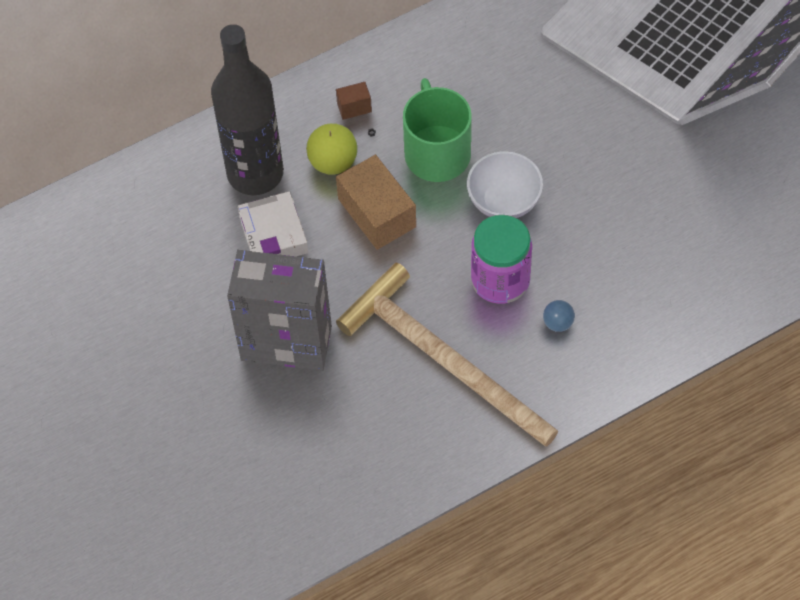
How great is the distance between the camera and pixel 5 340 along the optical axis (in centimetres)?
253.3

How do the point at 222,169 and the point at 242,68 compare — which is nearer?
the point at 242,68

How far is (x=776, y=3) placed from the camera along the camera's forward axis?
273.9cm

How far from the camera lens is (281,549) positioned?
2388 mm

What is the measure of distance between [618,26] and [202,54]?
2.067 feet

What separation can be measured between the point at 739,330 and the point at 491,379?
1.055 feet

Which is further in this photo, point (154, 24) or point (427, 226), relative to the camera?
point (154, 24)

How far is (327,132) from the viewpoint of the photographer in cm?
259.8

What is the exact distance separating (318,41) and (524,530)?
0.906 m

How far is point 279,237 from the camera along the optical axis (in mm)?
2562

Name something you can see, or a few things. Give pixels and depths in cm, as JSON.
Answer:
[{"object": "bowl", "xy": [504, 184], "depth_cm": 262.0}, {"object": "hammer", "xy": [439, 351], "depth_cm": 248.2}]

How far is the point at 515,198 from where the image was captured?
8.562ft

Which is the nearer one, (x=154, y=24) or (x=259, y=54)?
(x=154, y=24)

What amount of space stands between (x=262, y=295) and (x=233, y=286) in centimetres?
3.7

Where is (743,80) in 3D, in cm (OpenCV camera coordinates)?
(43.6, -27.9, 255.0)

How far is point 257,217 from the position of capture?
2.577 m

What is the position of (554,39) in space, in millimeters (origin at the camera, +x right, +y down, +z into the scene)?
(209, -353, 2720)

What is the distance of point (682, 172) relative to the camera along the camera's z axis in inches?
103.43
